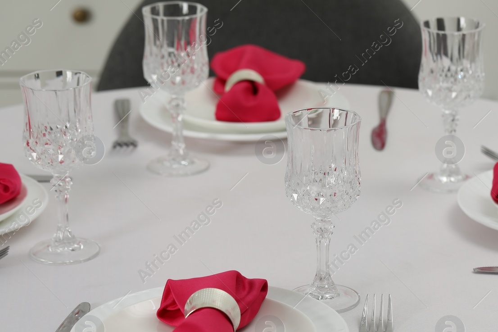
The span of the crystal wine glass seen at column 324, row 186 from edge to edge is 7.2 cm.
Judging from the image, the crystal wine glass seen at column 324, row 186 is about 19.4 cm long.
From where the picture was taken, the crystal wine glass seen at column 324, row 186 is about 104.1 cm away.
